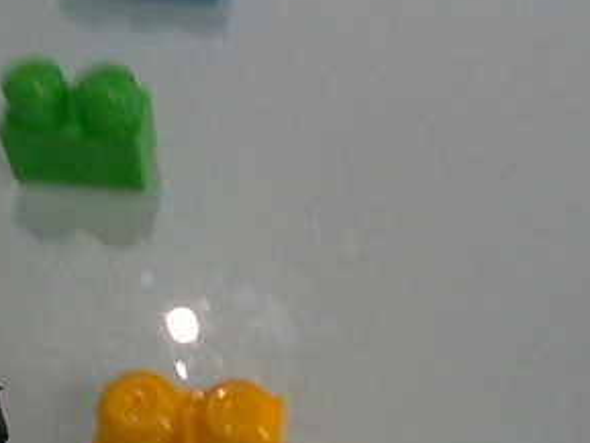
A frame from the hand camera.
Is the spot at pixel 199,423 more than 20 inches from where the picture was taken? no
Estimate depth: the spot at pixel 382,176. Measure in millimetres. 399
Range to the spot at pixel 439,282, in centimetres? 36.5
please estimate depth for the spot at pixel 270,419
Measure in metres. 0.264
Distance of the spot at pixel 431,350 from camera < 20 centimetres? no
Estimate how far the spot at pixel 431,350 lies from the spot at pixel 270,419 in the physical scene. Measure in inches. 4.1
